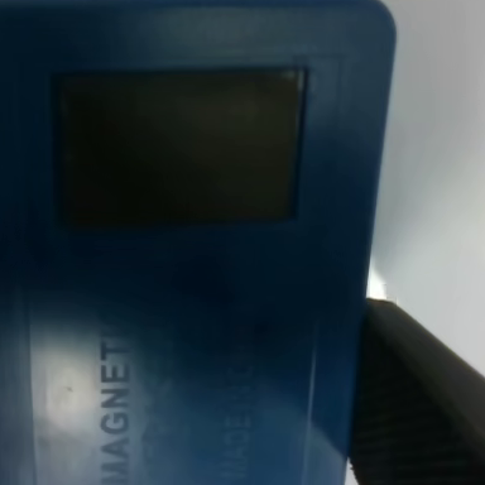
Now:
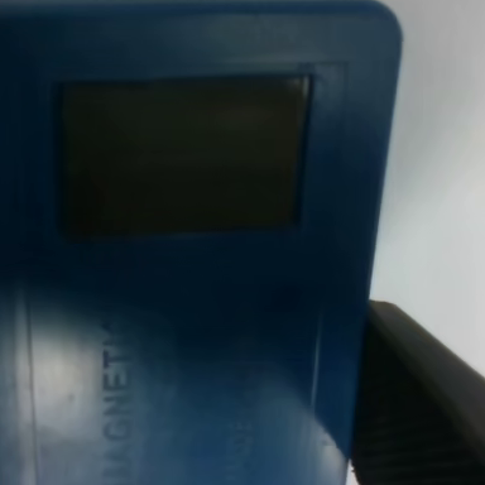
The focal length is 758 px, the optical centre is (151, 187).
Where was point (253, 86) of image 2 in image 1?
moved
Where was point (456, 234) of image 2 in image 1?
[439, 196]
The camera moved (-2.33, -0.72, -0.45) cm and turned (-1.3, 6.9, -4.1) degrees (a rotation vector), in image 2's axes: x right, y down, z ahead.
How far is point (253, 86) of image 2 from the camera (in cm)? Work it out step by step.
Match in image 1: it moved, so can't triangulate
Depth ≈ 8.9 cm
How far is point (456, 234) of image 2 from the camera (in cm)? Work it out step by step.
Match in image 1: (439, 196)
Lens distortion: small
Without the rotation = (439, 196) rotated by (1.3, -6.9, 4.1) degrees = (338, 195)
Shift in x = 338 − 456 = -118 px
Pixels from centre = 338 − 151 = 187 px
Depth = (focal length × move right − pixels from centre × move ahead) / shift = (758 × (-2.33) − 187 × (-0.45)) / (-118) = (-1766.14 − (-84.15)) / (-118) = -1681.99 / (-118) = 14.3 cm
